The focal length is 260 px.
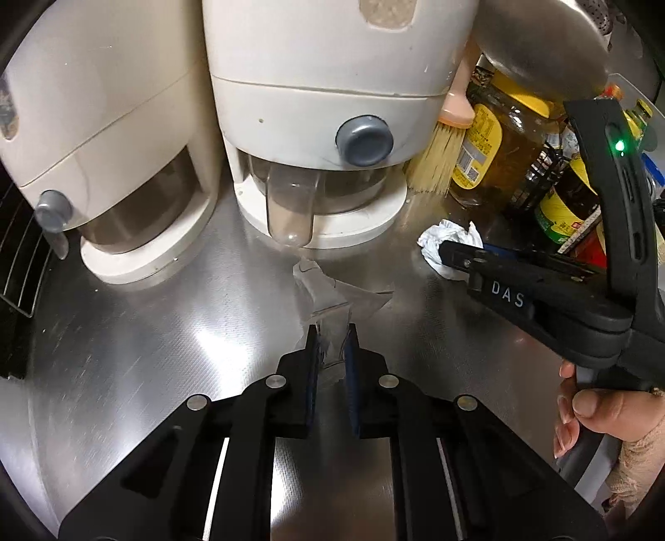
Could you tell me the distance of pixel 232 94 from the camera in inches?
3.85

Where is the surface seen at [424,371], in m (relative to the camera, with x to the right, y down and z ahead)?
(0.059, 0.065, 0.146)

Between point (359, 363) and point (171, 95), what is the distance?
167 millimetres

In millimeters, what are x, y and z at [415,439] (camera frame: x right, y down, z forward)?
(21, 43, 52)

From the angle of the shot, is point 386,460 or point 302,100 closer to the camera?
point 302,100

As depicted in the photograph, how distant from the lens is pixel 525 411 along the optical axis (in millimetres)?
128

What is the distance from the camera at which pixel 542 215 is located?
185 mm

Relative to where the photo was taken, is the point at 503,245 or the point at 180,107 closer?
the point at 180,107

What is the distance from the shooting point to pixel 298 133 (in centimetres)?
10.5

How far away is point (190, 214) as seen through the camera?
0.577 feet

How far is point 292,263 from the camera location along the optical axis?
0.179 metres

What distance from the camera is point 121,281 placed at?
152 mm

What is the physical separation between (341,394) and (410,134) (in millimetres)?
148

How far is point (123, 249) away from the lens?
0.151 meters

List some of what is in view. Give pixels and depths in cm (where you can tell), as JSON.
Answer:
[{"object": "clear wrapper", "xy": [328, 300]}, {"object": "dispenser", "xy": [324, 125], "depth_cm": 10.0}]

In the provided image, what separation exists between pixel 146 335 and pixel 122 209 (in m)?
0.086

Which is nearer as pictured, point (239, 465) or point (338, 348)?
point (239, 465)

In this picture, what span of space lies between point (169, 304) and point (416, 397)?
0.164 metres
